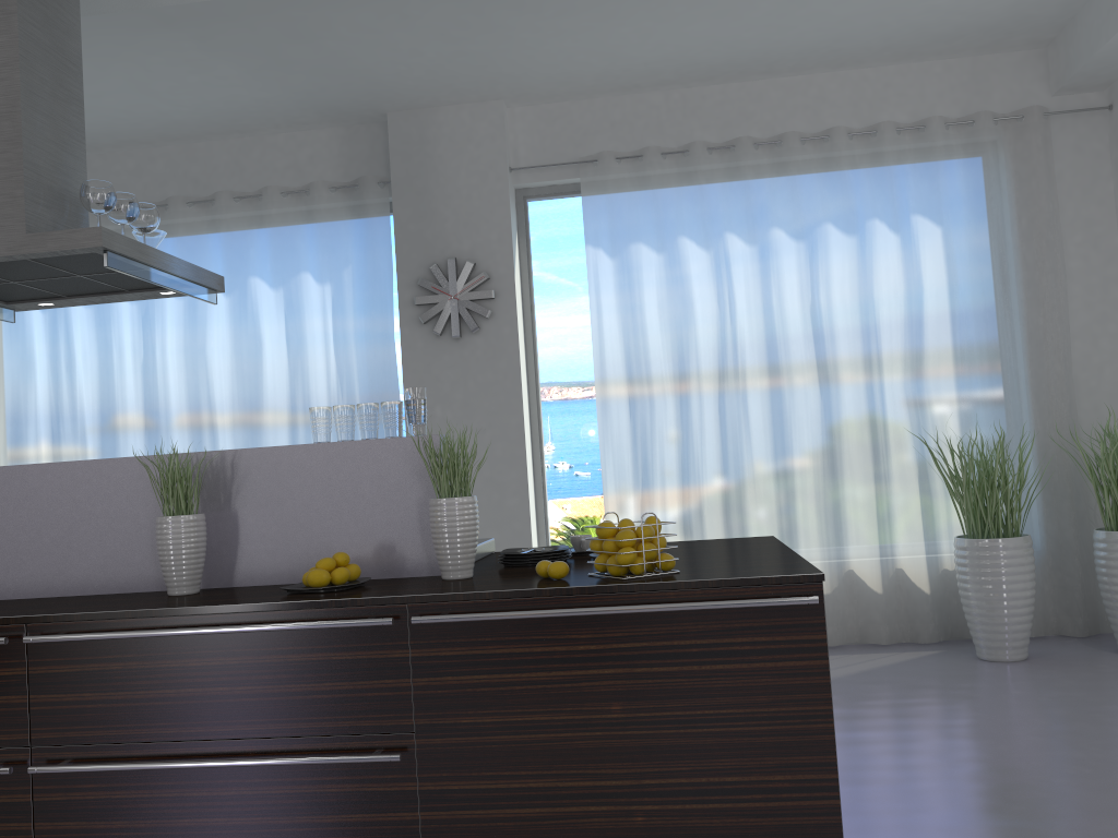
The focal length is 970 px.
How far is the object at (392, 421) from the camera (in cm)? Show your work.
Endpoints: (390, 400), (394, 437)
Actual span ~ 12.0 cm
Span in pixels = sqrt((394 - 390)**2 + (437 - 400)**2) = 37 px
Distance from the camera = focal length * actual span / span in pixels = 970 * 12.0 / 37 = 314.6 cm
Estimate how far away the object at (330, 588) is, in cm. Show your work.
Endpoints: (281, 588), (370, 580)
Actual span ~ 26.7 cm
Span in pixels = sqrt((370 - 281)**2 + (588 - 580)**2) = 89 px
Distance from the camera = focal length * actual span / span in pixels = 970 * 26.7 / 89 = 291.0 cm
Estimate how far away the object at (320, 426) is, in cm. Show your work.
Endpoints: (320, 406), (322, 442)
Actual span ~ 11.6 cm
Span in pixels = sqrt((322 - 320)**2 + (442 - 406)**2) = 36 px
Distance from the camera = focal length * actual span / span in pixels = 970 * 11.6 / 36 = 312.6 cm
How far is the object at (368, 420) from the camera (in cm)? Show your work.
Endpoints: (367, 402), (367, 438)
Actual span ~ 11.8 cm
Span in pixels = 438 - 402 = 36 px
Distance from the camera = focal length * actual span / span in pixels = 970 * 11.8 / 36 = 317.9 cm
